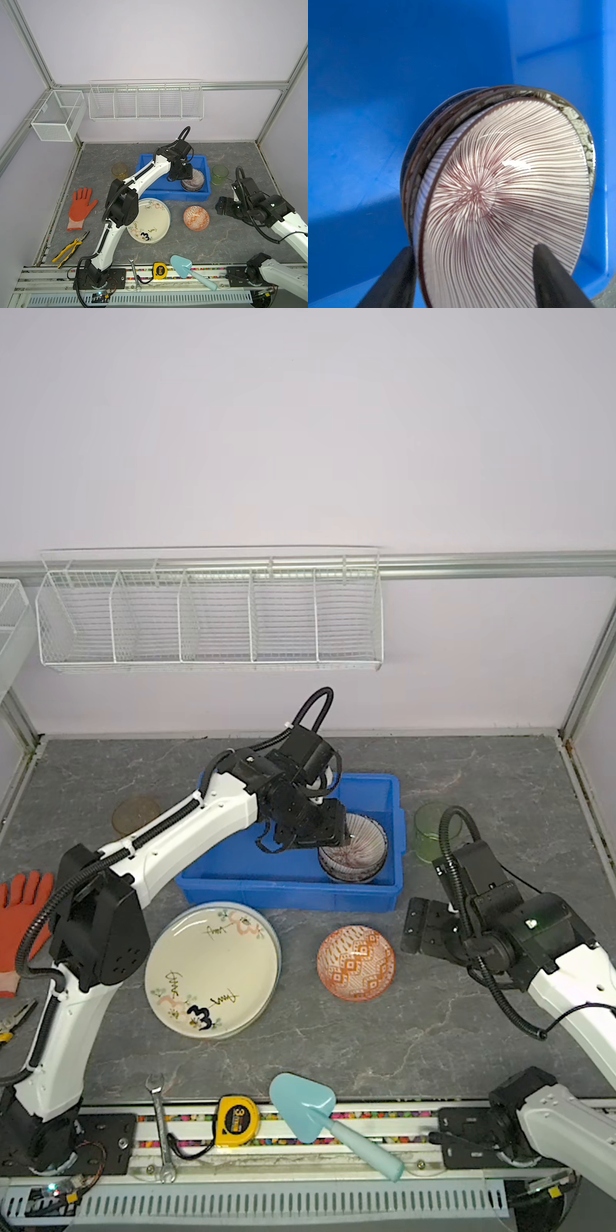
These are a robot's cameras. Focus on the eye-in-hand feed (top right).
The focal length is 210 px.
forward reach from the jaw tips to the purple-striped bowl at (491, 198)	4.9cm
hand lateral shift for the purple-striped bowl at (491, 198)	Right: 1.5cm
